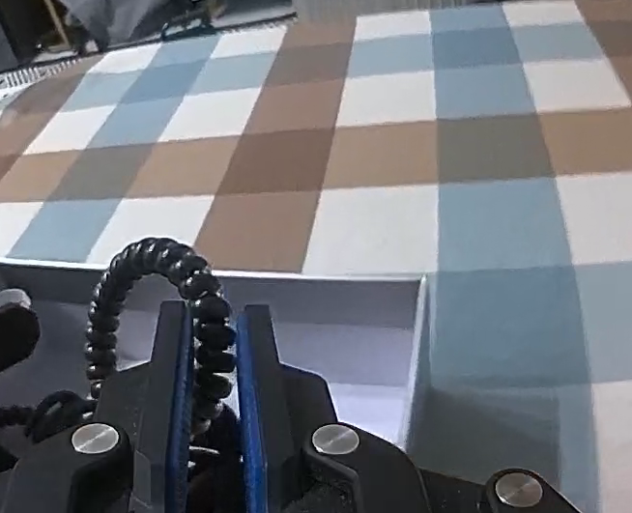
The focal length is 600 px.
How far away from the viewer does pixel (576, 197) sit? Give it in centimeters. Approximately 28.5 cm
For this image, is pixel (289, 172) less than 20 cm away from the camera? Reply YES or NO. NO
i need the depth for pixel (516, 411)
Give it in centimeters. Approximately 21.2 cm
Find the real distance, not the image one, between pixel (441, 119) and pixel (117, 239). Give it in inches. Approximately 8.2 in
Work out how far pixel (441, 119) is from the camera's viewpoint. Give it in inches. Approximately 14.0 in
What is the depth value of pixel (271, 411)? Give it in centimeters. Approximately 9.0 cm
